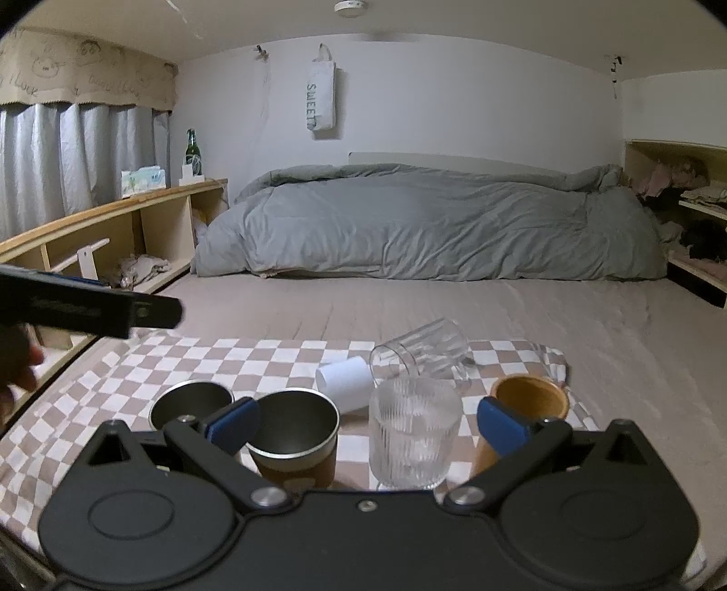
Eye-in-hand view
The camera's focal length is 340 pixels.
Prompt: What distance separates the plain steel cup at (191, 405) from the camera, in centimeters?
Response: 30 cm.

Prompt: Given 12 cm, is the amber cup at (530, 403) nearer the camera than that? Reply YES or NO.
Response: NO.

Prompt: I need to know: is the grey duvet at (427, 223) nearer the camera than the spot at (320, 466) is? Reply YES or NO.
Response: NO.

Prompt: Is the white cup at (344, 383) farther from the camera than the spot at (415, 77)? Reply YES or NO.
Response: NO.

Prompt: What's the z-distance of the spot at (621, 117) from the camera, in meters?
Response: 1.17 m.

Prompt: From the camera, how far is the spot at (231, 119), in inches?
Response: 49 in.

